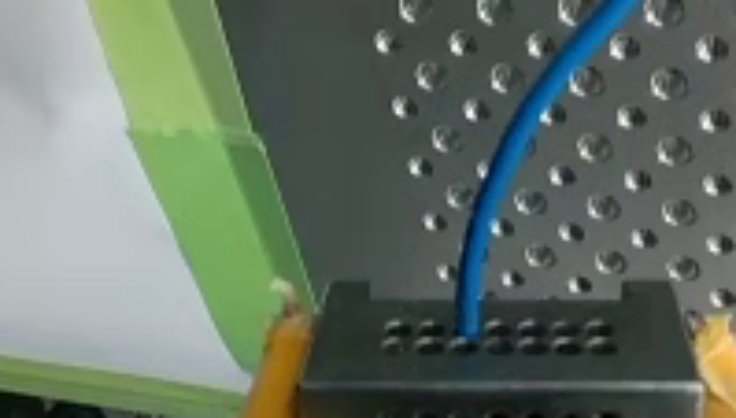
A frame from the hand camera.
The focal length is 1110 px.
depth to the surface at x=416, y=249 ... 328mm
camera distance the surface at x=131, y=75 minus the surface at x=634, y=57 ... 67mm
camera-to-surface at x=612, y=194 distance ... 285mm
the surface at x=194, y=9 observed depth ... 296mm
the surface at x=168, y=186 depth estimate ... 348mm
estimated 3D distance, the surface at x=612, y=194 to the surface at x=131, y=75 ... 139mm
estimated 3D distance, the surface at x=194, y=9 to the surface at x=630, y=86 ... 116mm
